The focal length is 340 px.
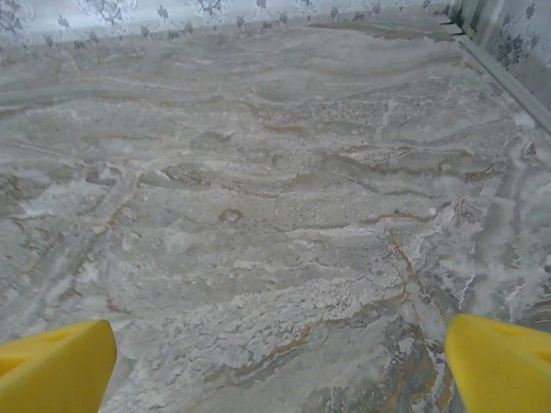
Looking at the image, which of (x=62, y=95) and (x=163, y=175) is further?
(x=62, y=95)

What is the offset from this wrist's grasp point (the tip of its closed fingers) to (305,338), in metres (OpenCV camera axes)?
(0.013, 0.028, 0.068)

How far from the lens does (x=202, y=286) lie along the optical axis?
0.18 m

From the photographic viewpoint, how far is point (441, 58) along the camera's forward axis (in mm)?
319

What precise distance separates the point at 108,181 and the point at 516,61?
419mm

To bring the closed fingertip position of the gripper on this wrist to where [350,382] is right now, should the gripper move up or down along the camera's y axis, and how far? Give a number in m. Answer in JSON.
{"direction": "down", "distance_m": 0.042}

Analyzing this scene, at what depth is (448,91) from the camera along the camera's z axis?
0.28m

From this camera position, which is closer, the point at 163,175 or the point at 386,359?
the point at 386,359

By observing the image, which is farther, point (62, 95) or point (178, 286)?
point (62, 95)

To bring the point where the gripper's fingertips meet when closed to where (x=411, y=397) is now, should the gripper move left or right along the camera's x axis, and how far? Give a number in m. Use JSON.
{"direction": "right", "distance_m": 0.057}

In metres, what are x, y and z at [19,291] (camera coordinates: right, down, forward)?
(-0.143, 0.047, 0.185)

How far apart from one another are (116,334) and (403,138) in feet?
0.73

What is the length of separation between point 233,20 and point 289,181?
27.7 cm

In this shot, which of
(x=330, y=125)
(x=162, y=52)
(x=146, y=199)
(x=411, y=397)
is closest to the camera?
(x=411, y=397)

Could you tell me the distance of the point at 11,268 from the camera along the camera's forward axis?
195 millimetres

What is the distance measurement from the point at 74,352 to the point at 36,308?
0.13 metres

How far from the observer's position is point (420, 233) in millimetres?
195

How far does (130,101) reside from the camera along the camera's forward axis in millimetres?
301

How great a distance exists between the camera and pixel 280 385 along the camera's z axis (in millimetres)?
149

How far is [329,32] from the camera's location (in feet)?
1.20

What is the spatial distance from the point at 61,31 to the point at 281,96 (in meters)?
0.30

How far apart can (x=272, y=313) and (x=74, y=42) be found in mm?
401

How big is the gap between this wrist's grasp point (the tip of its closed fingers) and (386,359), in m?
0.09

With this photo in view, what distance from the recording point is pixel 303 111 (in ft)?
0.91

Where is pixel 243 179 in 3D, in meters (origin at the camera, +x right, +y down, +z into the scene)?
(-0.023, -0.019, 0.231)

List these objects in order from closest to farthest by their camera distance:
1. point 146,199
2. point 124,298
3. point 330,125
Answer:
point 124,298 < point 146,199 < point 330,125

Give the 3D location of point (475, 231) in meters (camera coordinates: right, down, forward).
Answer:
(0.116, 0.014, 0.194)
